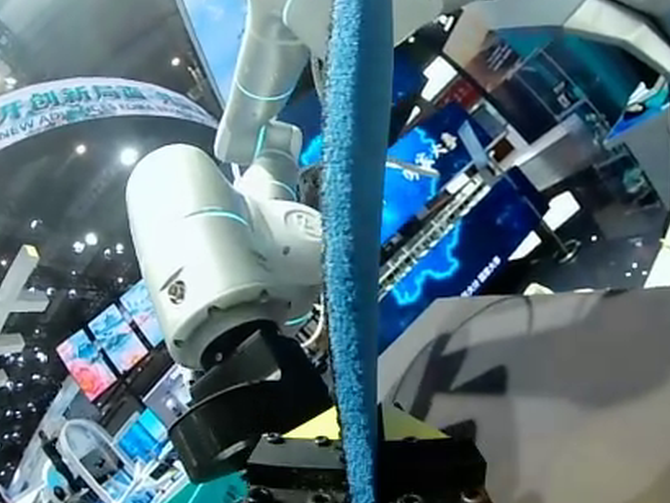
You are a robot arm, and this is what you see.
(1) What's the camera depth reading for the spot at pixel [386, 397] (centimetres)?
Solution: 61 cm
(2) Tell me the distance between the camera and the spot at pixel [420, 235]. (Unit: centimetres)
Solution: 250 cm
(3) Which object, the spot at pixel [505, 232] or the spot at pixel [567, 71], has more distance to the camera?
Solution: The spot at pixel [505, 232]
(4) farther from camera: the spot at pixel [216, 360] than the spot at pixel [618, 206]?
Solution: No
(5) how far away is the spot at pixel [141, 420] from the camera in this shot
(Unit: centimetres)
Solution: 460 cm
